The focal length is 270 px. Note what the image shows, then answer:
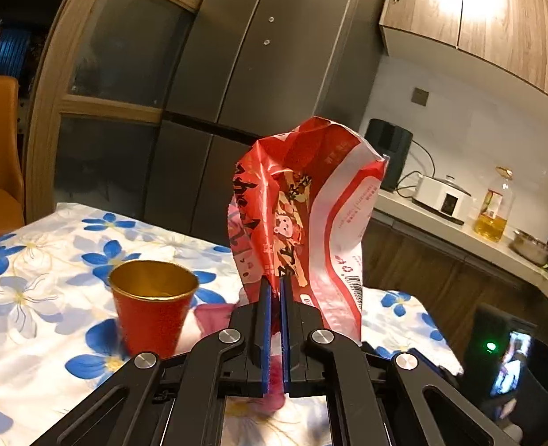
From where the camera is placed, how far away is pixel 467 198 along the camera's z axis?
914mm

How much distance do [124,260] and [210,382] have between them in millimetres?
337

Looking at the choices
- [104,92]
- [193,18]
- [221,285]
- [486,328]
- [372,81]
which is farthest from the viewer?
[372,81]

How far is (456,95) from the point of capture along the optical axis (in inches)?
41.84

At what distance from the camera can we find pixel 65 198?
2.840 feet

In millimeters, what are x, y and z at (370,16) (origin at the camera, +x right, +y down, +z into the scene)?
(393, -843, 814)

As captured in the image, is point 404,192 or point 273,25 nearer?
point 273,25

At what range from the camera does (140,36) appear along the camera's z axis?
0.845 m

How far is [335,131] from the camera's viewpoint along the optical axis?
15.7cm

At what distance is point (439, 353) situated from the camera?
14.07 inches

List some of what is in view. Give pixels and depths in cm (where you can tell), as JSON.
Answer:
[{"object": "flowered tablecloth", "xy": [14, 299]}, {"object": "crinkly red-and-white plastic snack wrapper", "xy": [306, 220], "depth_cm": 17.0}, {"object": "red cup", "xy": [153, 308], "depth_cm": 18.3}]

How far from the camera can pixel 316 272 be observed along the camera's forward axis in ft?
0.522

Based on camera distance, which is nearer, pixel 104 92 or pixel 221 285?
pixel 221 285

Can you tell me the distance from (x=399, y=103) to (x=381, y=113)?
0.118 metres

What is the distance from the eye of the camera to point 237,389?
0.226 feet

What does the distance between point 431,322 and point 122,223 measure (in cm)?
61.7

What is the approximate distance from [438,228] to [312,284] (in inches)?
31.06

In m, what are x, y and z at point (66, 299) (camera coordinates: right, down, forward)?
(-0.225, 0.084, 0.221)
